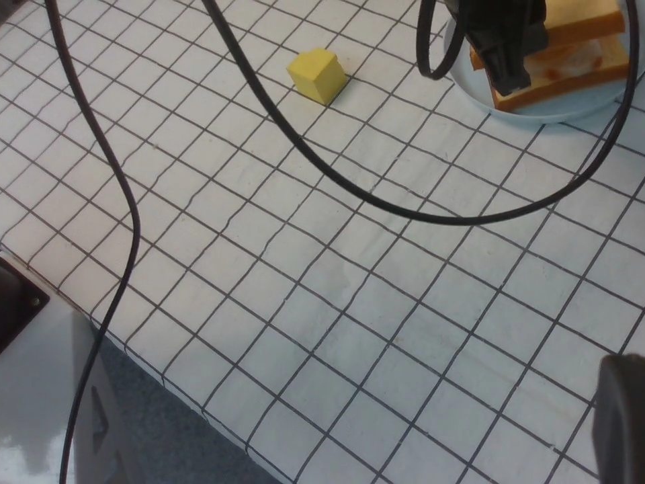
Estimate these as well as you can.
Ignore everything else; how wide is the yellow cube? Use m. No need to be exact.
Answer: 0.05 m
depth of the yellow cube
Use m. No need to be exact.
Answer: 0.56 m
